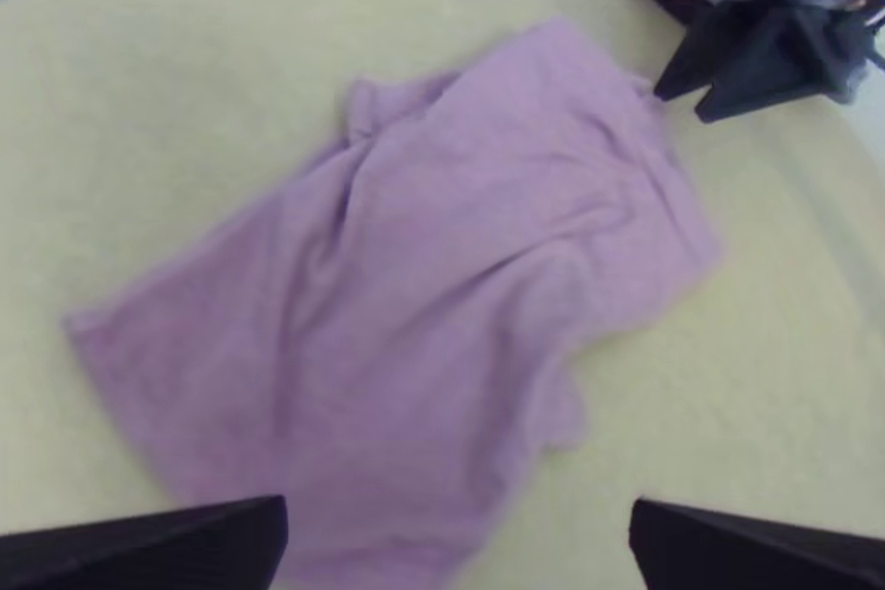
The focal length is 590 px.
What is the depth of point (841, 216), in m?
0.458
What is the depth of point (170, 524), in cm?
7.1
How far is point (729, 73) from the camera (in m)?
0.271
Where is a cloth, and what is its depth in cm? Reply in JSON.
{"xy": [329, 361], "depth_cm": 22.5}
